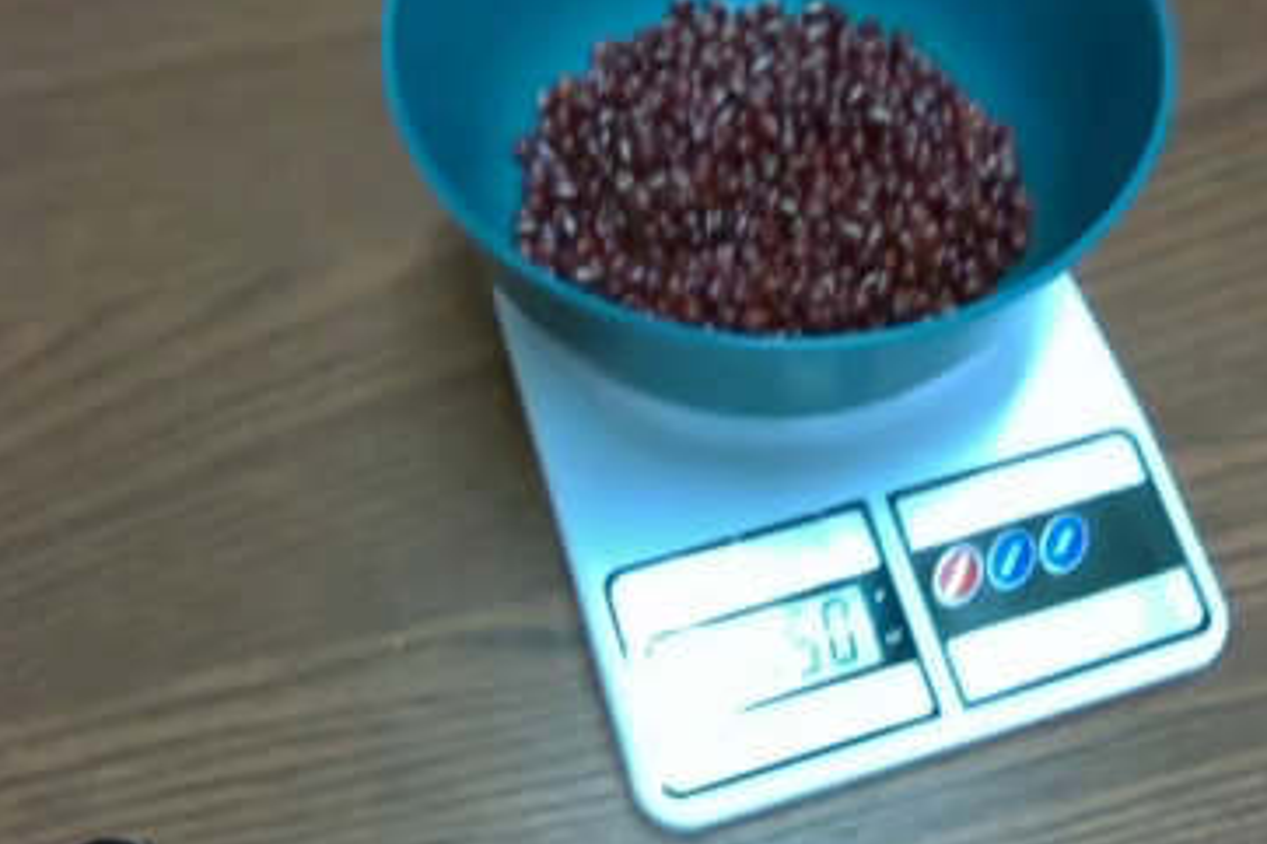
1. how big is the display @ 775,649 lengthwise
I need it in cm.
About 4.8 cm.
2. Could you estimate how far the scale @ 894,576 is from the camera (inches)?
About 11.0 in.
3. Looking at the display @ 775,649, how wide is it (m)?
About 0.021 m.
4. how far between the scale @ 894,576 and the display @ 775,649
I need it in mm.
About 35 mm.
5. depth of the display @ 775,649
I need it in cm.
About 27.1 cm.
